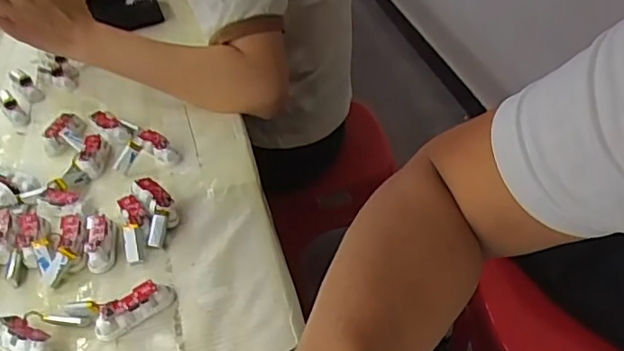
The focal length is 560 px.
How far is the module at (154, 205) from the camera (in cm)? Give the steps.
Endpoints: (143, 177), (163, 246)
Real size ~ 6.6 cm
Size in the image = sqrt((163 - 143)**2 + (246 - 177)**2) = 72 px
Distance = focal length * real size / size in the image = 560 * 6.6 / 72 = 51.3 cm
